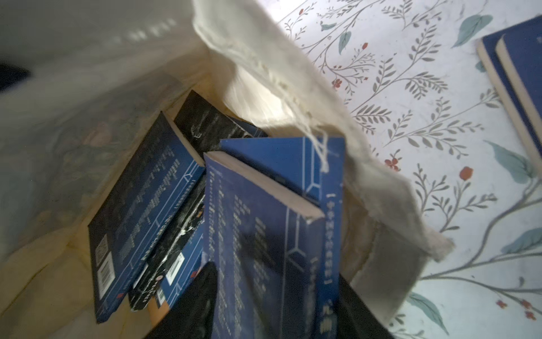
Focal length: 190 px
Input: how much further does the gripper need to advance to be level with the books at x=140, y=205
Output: 10.3 centimetres
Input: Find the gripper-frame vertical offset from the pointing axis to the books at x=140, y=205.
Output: down: 4.0 centimetres
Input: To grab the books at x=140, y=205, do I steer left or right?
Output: left
